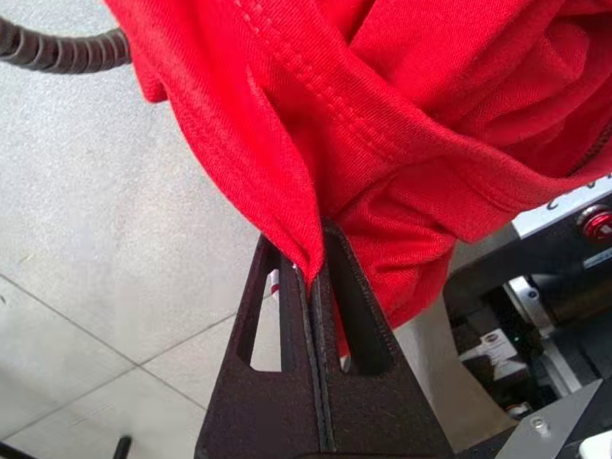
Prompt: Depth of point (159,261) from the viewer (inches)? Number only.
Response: 28

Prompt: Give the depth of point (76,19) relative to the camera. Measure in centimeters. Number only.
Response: 50

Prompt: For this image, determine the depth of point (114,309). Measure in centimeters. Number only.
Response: 75

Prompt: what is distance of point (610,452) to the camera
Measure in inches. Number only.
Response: 11

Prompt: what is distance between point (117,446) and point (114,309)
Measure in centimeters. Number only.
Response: 44

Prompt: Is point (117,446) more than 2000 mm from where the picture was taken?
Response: no

